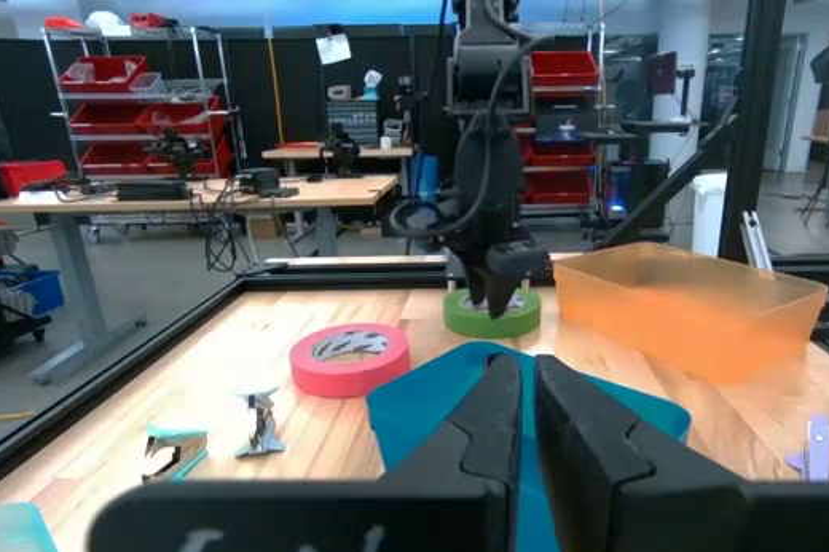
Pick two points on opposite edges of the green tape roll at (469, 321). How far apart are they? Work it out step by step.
Actual size ≈ 11.4 cm
Edges: (443, 313), (539, 313)
Apparent size = 539 - 443 = 96 px
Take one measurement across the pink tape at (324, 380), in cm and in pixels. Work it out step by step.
Actual size ≈ 10.8 cm
Edges: (292, 367), (408, 354)
Apparent size = √((408 - 292)² + (367 - 354)²) = 117 px
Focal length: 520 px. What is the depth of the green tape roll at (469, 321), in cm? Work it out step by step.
Distance = focal length · actual size / apparent size = 520 · 11.4 / 96 = 61.8 cm
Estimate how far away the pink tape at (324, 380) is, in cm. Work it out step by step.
Distance = focal length · actual size / apparent size = 520 · 10.8 / 117 = 48.0 cm
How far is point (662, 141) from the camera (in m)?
3.545
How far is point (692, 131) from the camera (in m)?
3.477
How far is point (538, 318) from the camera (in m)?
0.625
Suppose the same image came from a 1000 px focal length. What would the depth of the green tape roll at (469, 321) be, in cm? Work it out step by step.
Distance = focal length · actual size / apparent size = 1000 · 11.4 / 96 = 118.8 cm
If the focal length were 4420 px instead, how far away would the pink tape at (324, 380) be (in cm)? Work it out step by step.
Distance = focal length · actual size / apparent size = 4420 · 10.8 / 117 = 408.0 cm
